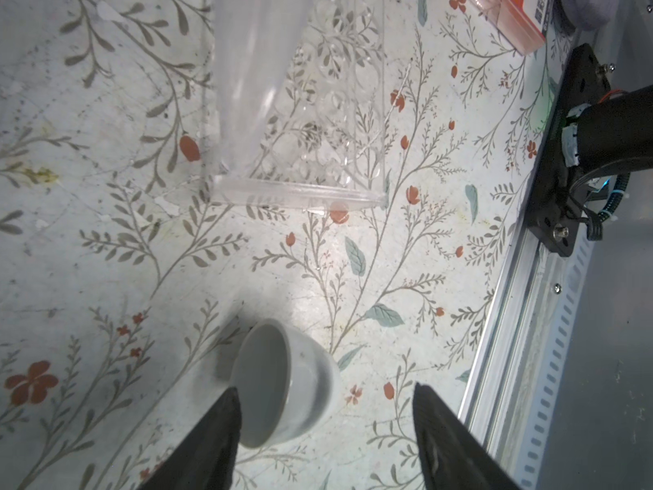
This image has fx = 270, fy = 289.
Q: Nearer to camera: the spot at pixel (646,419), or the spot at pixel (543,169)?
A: The spot at pixel (543,169).
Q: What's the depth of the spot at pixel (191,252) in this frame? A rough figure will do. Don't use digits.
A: Twelve centimetres.
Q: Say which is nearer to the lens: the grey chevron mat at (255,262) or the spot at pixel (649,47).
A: No grey chevron mat in view.
